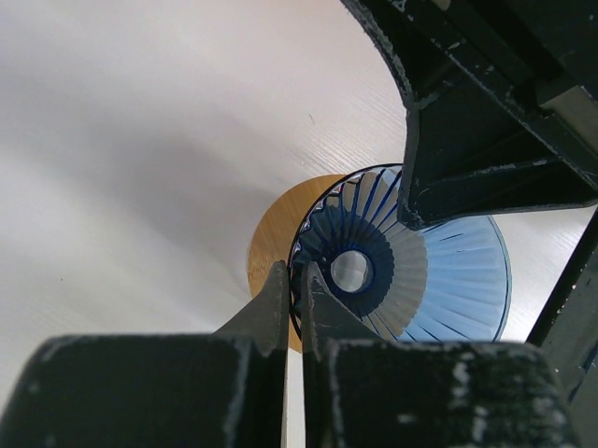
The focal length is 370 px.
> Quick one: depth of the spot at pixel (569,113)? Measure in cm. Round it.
Maybe 8 centimeters.
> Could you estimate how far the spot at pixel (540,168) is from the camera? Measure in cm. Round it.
Close to 12 centimeters.
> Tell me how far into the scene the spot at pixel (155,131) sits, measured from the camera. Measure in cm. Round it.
31 centimeters from the camera.
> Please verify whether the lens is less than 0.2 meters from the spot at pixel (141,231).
No.
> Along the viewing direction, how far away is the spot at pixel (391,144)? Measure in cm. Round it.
35 centimeters or so.
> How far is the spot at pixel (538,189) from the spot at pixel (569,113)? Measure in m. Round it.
Close to 0.05 meters.
